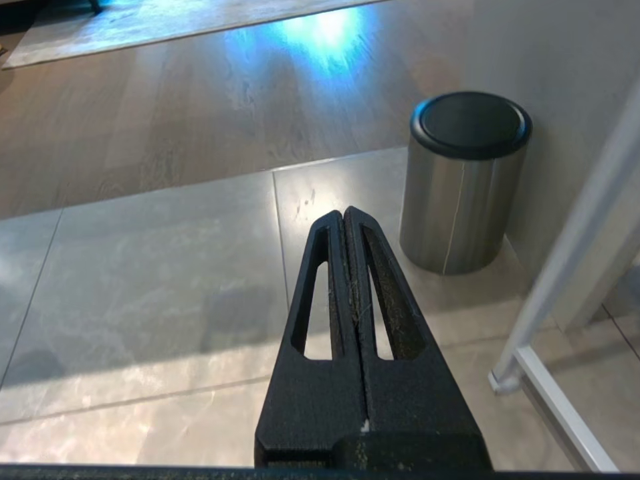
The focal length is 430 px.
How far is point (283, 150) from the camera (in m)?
1.239
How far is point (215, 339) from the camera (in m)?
0.866
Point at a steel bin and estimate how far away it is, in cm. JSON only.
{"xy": [461, 182], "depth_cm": 73.3}
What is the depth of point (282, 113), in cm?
136.3
